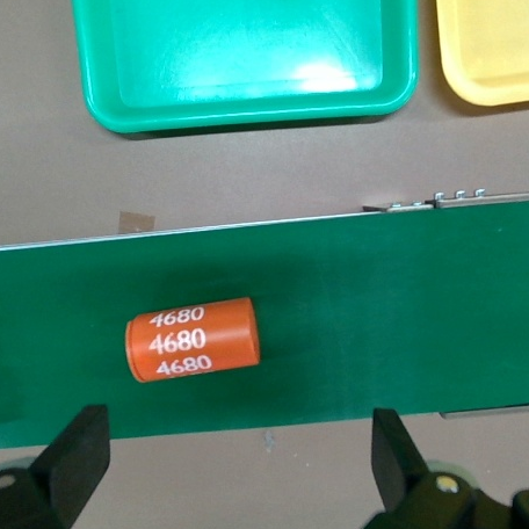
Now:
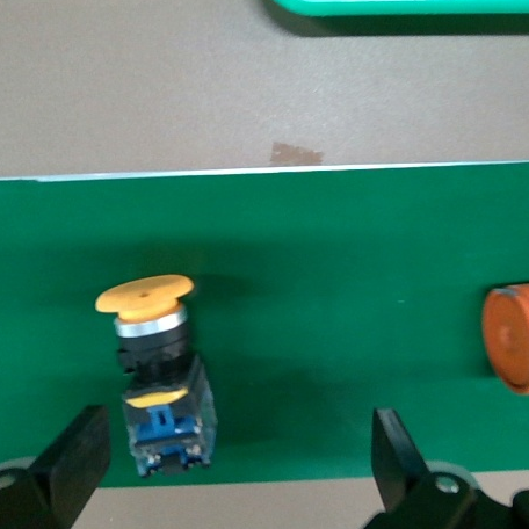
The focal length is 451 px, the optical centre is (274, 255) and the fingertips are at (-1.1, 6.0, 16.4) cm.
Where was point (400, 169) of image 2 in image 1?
[161, 236]
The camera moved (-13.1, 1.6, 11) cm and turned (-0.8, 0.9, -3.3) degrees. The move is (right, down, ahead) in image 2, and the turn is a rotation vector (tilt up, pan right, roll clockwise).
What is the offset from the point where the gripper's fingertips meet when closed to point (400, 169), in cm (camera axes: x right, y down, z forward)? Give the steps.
Match in image 1: (161, 236)
Lens distortion: small
Without the rotation = (161, 236) rotated by (0.8, -0.9, 3.3) degrees = (155, 223)
Shift in x = 155 − 400 = -245 px
Pixels from centre = 155 − 274 = -119 px
Depth = (focal length × move right − pixels from centre × move ahead) ÷ shift = (451 × (-13.1) − (-119) × 11) ÷ (-245) = (-5908.1 − (-1309)) ÷ (-245) = -4599.1 ÷ (-245) = 18.8 cm
Right of the camera = (x − centre x) × depth ÷ focal length = (400 − 274) × 18.8 ÷ 451 = 5.3 cm
Down from the camera = (y − centre y) × depth ÷ focal length = (169 − 255) × 18.8 ÷ 451 = -3.6 cm
Offset = (right, down, depth) − fingertips = (5.3, -3.6, 18.8) − (-1.1, 6.0, 16.4) = (6.4, -9.6, 2.4) cm
Between the fingers? no
